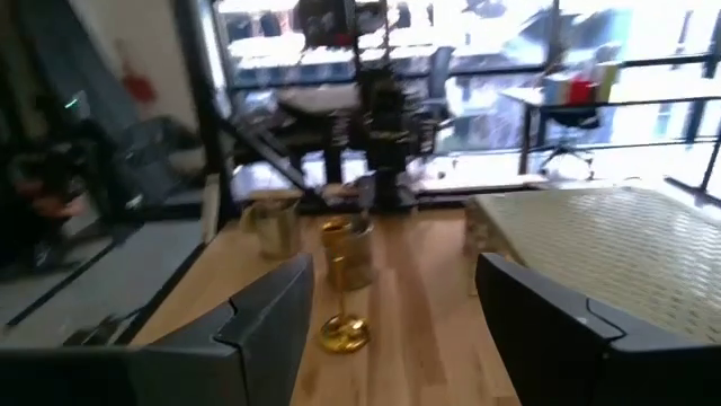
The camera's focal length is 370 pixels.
Operator: what in-plane offset gets the end effector aligned with the gold candle stick holder located at (344, 331) in the wrist cam view
[a] 0.043 m right, 0.264 m down
[b] 0.043 m right, 0.264 m up
[c] 0.043 m left, 0.264 m down
[d] 0.043 m left, 0.264 m up
Robot: c
Operator: please estimate depth for the gold candle stick holder located at (344, 331)
[a] 0.470 m
[b] 0.763 m
Robot: a
